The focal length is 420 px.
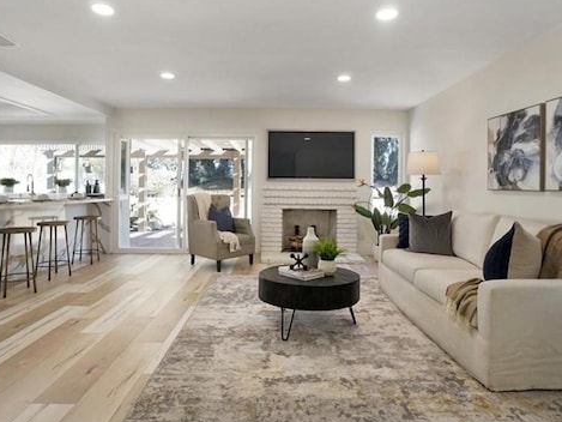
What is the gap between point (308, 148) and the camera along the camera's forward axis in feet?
23.0

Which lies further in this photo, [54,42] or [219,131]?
[219,131]

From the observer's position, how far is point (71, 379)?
2496mm

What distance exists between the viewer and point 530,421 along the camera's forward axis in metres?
2.00

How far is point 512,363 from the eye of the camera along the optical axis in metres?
2.30

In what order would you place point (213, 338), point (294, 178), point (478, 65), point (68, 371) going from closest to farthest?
point (68, 371), point (213, 338), point (478, 65), point (294, 178)

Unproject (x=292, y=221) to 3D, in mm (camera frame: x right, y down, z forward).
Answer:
(210, 176, 7270)

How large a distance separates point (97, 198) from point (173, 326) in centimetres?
422

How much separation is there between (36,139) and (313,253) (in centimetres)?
681

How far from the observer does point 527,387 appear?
7.58 ft

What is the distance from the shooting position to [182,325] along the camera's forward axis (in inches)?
136

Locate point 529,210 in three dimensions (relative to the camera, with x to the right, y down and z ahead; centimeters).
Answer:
(219, -1, 366)

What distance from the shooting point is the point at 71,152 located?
8018 millimetres

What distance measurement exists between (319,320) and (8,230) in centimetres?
333

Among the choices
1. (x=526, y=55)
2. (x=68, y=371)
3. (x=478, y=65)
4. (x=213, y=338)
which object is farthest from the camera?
(x=478, y=65)

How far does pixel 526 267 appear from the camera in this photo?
2.51 meters

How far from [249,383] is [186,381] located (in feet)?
1.19

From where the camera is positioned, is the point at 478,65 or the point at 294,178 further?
the point at 294,178

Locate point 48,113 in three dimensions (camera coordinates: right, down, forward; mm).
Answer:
(-3792, -1595, 7011)

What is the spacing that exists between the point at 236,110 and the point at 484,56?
401cm

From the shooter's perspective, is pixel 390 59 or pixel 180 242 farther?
pixel 180 242

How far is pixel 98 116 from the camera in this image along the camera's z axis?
720 cm

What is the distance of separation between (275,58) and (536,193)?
108 inches
